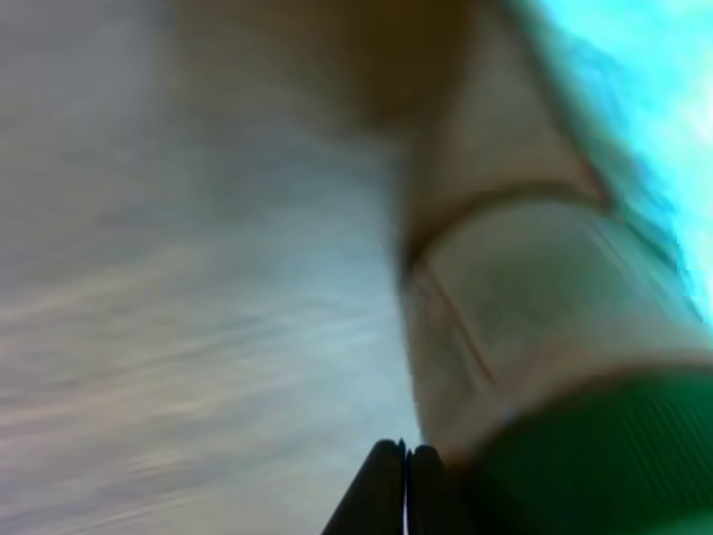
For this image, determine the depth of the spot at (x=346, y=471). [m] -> about 0.189 metres
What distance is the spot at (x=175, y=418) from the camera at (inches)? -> about 6.6 inches
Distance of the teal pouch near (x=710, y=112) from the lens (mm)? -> about 102 millimetres
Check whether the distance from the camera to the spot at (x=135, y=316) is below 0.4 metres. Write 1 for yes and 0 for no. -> 1
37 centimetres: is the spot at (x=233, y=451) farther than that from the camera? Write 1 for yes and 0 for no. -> 0
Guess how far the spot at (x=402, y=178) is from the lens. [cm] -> about 12.5 centimetres
